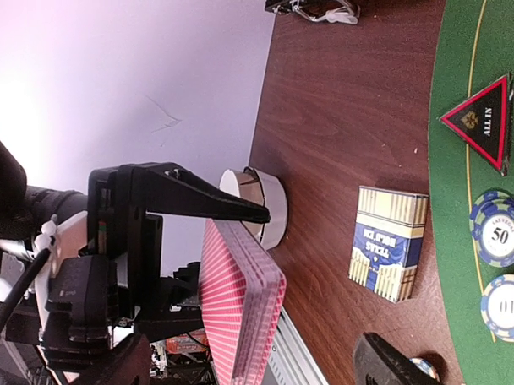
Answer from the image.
L/R of the blue-and-yellow card box located at (390, 217) w.r.t. gripper:
right
TCP to the red triangle marker located at (481, 120) along tool axis:
0.09 m
the red triangle marker located at (481, 120) left or right of hand:
right
measured depth of the blue-and-yellow card box located at (390, 217):
0.21 m
